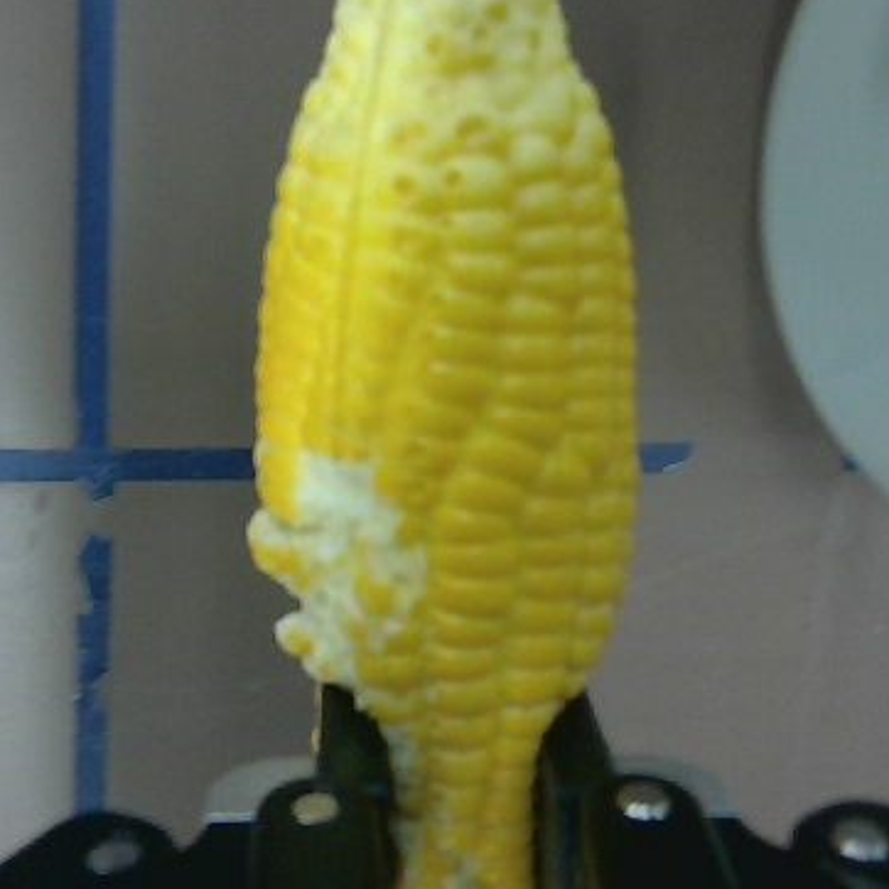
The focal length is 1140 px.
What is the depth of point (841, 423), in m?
0.32
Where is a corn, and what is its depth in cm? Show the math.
Position in the image: (443, 519)
Edge pixels: (262, 335), (632, 355)
Apparent size = √((632 - 262)² + (355 - 335)²) = 371 px
Physical size ≈ 4.3 cm
Depth = focal length × physical size / apparent size = 1140 × 4.3 / 371 = 13.2 cm
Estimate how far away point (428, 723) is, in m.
0.13
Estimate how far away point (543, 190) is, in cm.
12.4
